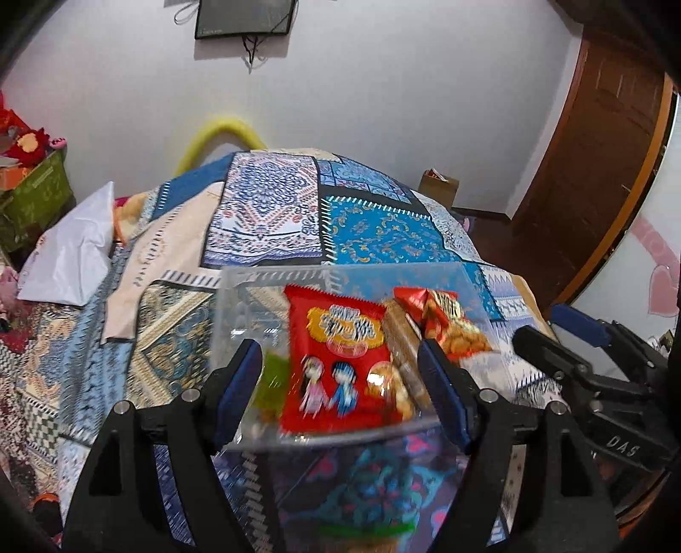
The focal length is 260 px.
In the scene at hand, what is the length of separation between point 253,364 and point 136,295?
269 mm

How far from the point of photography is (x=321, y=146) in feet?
3.934

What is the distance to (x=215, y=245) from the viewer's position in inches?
12.73

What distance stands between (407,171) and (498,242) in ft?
3.109

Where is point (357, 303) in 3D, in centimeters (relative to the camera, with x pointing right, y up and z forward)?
(1.4, -2.5, 22.7)

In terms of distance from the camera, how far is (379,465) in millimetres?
186

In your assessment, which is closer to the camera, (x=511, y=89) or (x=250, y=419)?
(x=250, y=419)

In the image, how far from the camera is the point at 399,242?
1.314ft

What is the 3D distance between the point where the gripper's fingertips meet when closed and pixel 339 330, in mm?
66

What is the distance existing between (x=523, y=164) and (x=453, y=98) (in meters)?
0.912

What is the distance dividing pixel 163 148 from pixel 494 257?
2078 mm

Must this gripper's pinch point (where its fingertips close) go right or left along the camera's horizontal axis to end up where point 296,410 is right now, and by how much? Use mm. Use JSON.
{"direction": "left", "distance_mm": 27}

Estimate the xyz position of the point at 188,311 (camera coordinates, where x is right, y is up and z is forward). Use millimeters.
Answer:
(-185, -44, 277)

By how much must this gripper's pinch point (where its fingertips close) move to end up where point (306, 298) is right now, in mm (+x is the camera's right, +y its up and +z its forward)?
(-27, 16, 77)

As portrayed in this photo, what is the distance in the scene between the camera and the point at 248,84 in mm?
869

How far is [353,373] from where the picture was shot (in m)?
0.174

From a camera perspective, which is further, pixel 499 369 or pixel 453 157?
pixel 453 157

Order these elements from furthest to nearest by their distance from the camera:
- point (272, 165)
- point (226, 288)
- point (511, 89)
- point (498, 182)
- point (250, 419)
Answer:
point (498, 182), point (511, 89), point (272, 165), point (226, 288), point (250, 419)

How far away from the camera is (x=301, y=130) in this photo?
1.111m

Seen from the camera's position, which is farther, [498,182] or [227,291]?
[498,182]

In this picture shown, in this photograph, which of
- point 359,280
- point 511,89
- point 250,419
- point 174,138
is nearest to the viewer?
point 250,419

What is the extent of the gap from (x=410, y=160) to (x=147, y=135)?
141.7 cm

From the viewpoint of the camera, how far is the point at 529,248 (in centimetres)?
166.9

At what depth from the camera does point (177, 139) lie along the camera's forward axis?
36.92 inches

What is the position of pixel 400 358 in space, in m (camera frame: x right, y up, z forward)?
(0.052, -0.074, 0.218)

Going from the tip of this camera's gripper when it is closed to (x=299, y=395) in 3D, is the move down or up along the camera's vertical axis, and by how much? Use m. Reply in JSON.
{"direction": "down", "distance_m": 0.040}

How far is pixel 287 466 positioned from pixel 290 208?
1.132ft
